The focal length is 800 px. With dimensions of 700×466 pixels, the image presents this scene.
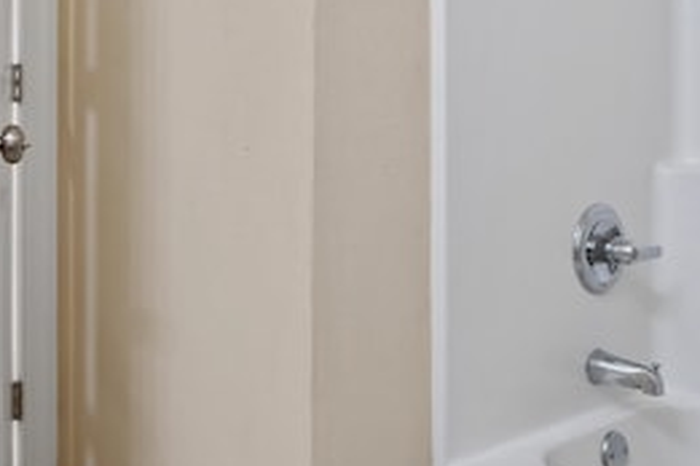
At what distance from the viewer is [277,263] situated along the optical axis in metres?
1.15

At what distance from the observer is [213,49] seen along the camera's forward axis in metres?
1.25

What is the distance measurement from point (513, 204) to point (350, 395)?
433mm

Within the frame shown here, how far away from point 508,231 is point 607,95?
399 millimetres

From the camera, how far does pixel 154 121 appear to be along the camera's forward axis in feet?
4.58

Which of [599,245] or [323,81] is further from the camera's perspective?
[599,245]

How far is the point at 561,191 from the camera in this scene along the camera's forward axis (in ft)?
4.73

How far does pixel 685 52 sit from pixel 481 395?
89cm

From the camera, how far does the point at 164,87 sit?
1.37m

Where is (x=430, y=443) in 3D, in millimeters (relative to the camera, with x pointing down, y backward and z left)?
(316, -1255, -120)

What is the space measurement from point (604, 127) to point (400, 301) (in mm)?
604

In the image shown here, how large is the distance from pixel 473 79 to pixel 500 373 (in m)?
0.48

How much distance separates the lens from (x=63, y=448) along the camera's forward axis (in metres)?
1.73

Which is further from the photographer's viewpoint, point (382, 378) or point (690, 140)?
point (690, 140)

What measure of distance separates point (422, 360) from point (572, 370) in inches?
14.9

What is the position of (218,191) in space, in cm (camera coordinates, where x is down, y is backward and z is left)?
(-7, -126, 21)

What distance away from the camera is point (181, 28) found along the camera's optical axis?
1.32 m

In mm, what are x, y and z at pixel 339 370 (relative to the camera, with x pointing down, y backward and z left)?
(188, -1131, 17)

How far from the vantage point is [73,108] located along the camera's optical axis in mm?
1625

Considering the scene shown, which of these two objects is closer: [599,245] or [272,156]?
[272,156]

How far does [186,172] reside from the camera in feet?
4.36
